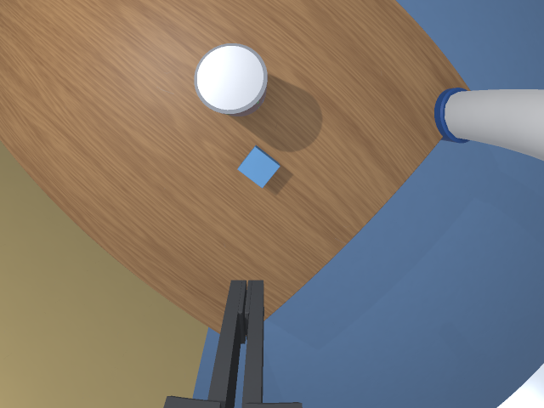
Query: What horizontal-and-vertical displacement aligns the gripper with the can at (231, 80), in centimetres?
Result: left 2.6 centimetres, up 11.7 centimetres
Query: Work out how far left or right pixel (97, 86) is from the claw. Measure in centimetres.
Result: left 25.3 centimetres
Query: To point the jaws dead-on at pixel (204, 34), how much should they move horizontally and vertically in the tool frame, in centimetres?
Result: left 8.0 centimetres, up 20.2 centimetres
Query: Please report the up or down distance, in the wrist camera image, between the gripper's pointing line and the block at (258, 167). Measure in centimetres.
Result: up 1.5 centimetres
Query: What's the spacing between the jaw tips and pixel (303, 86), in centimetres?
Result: about 31.2 centimetres
